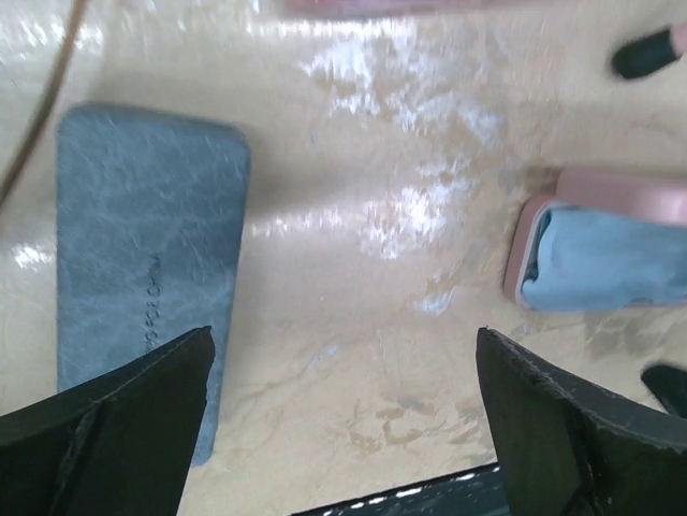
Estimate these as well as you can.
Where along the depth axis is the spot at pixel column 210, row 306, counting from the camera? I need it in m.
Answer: Depth: 0.197 m.
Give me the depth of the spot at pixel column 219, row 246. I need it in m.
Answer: 0.188 m, roughly.
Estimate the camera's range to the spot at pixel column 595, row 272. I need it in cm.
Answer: 27.8 cm or so.
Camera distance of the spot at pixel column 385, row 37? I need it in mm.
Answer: 205 mm from the camera.
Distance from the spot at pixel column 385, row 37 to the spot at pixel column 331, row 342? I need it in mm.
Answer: Looks like 157 mm.
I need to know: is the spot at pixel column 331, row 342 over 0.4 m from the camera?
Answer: no
